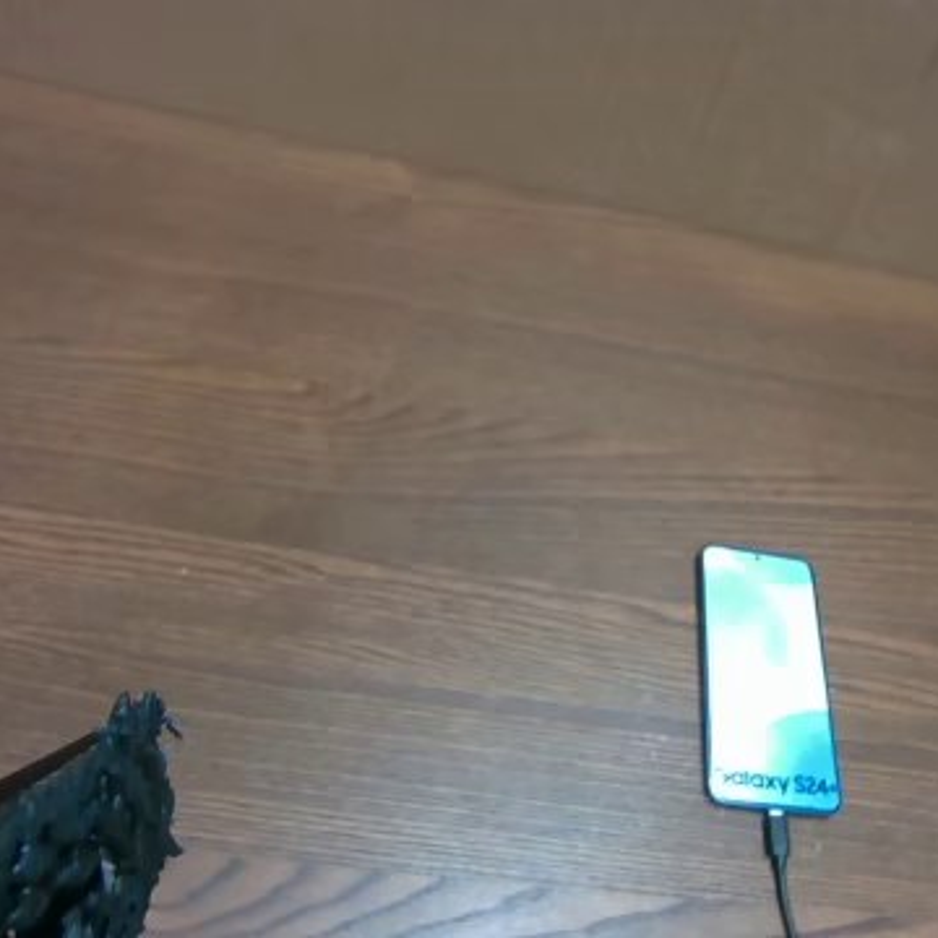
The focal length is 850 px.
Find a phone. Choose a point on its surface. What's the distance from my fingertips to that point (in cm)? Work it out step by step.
Where the fingertips would meet: at (572, 769), depth ≈ 9.5 cm
Phone: at (772, 743), depth ≈ 46.6 cm
Ahead = object depth - fingertip depth = 46.6 - 9.5 = 37.1 cm
Right of the fingertips ≈ 10.7 cm
Down from the fingertips ≈ 11.7 cm
Total distance = sqrt(ahead^2 + right^2 + down^2) = sqrt(37.1^2 + 10.7^2 + 11.7^2) = 40.3 cm
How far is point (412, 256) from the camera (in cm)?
63.6
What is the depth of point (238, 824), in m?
0.390
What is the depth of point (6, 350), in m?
0.507
